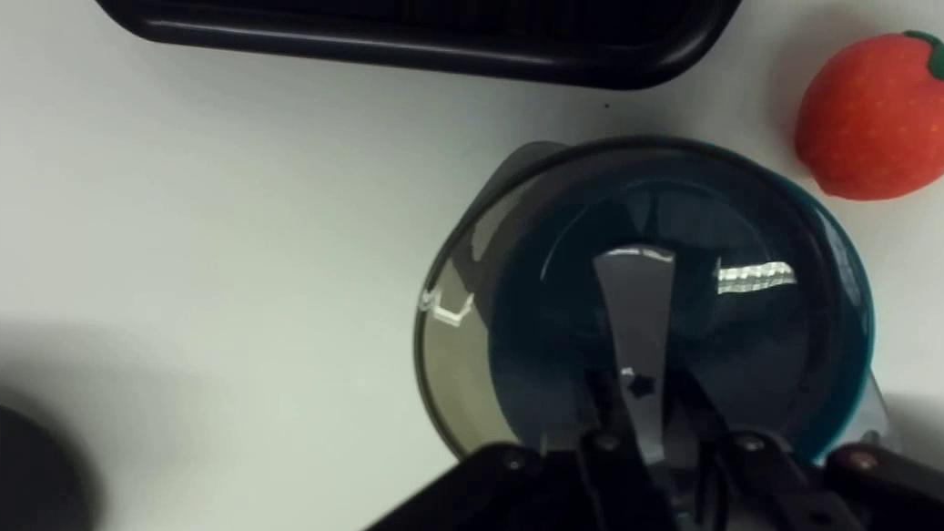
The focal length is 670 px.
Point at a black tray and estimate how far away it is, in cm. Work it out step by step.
Position in the image: (420, 49)
Opposite edges: (179, 45), (713, 45)
Apparent size = 713 - 179 = 534 px
True size ~ 20.0 cm
Distance = focal length * true size / apparent size = 670 * 20.0 / 534 = 25.1 cm
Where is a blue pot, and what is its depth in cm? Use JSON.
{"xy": [862, 364], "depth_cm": 18.0}
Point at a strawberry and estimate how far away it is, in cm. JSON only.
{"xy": [888, 119], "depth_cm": 20.6}
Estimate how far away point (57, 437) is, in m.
0.341
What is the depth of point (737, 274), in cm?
17.3
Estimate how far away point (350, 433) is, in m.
0.319
